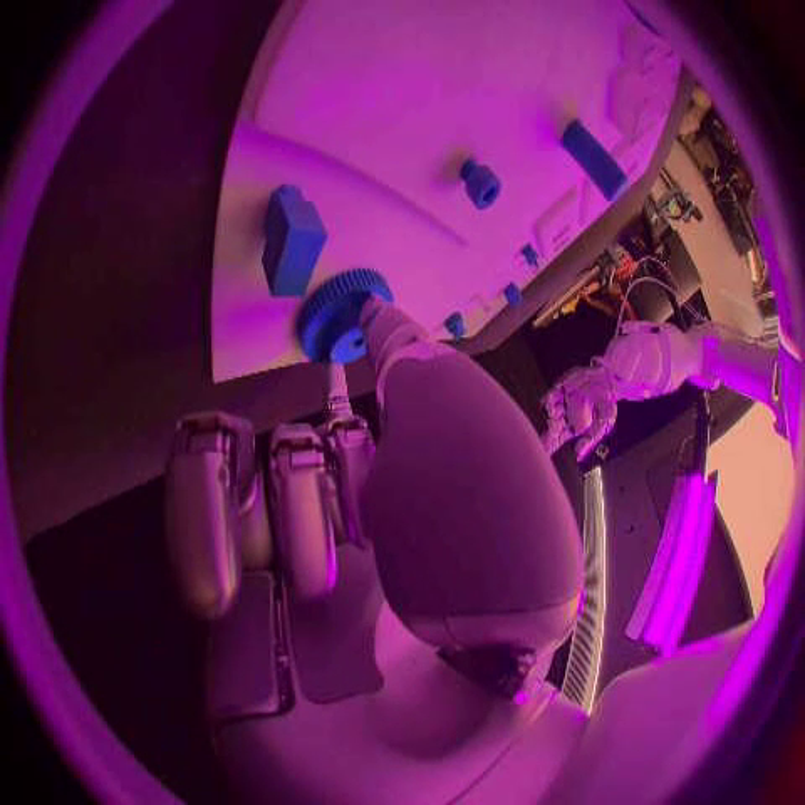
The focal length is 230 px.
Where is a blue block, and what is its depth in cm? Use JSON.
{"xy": [294, 230], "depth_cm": 5.1}
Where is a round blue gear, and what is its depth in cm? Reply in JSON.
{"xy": [327, 322], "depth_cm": 12.8}
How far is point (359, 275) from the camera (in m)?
0.113
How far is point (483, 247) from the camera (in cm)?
15.7
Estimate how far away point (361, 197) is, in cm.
7.7
